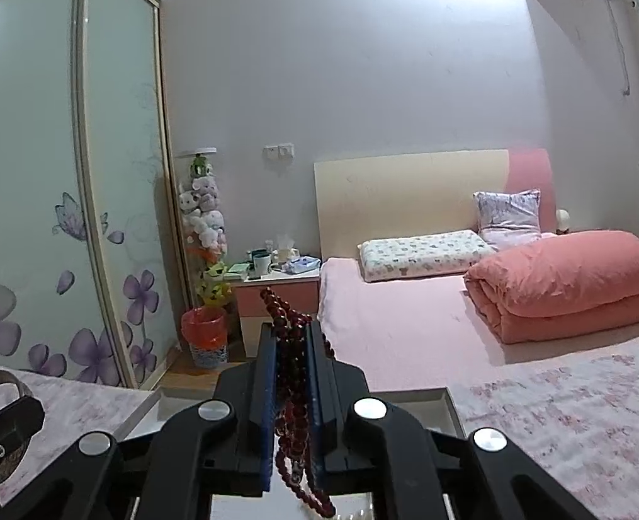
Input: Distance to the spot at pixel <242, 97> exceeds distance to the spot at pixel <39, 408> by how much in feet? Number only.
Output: 6.5
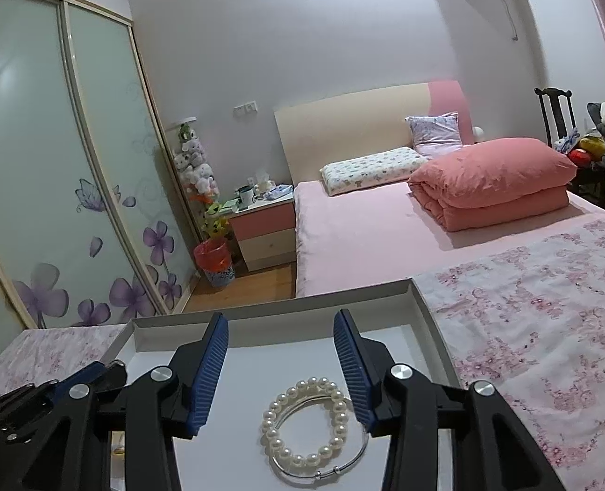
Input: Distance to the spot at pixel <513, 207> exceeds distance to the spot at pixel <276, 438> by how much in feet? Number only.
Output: 2.3
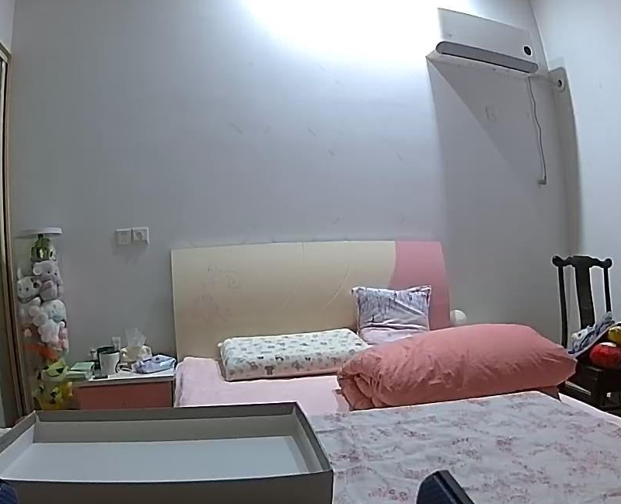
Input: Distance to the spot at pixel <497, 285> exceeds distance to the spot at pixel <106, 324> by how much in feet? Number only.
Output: 1.7
